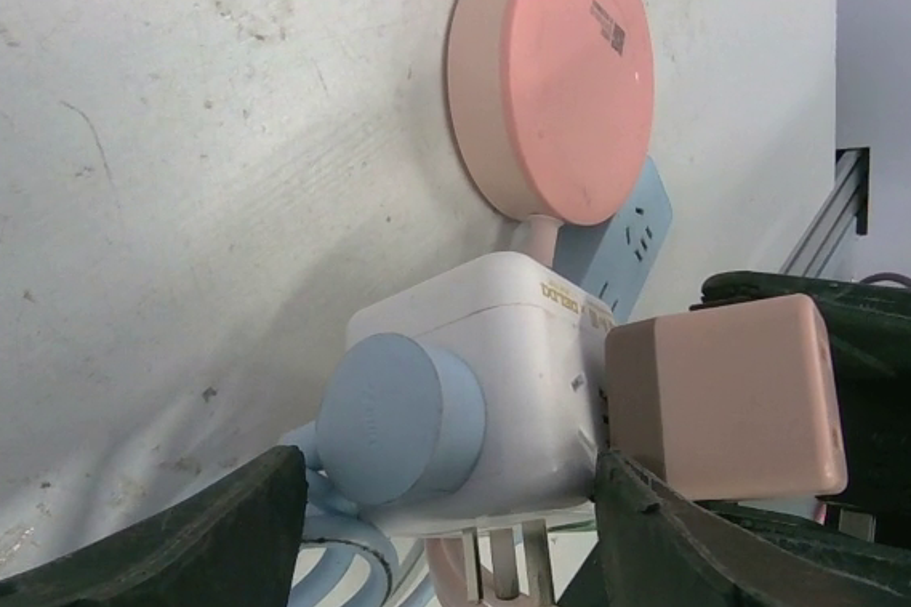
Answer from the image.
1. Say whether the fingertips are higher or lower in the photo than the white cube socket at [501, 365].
lower
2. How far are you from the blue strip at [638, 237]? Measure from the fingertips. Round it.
20 cm
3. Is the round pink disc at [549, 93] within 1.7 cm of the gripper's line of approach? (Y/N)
N
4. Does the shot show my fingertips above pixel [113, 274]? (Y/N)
N
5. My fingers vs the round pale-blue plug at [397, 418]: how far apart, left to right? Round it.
left: 1 cm
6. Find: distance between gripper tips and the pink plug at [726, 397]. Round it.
6 cm
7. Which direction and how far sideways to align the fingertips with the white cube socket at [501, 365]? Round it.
right: 1 cm
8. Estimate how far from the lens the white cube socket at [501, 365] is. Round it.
15 cm
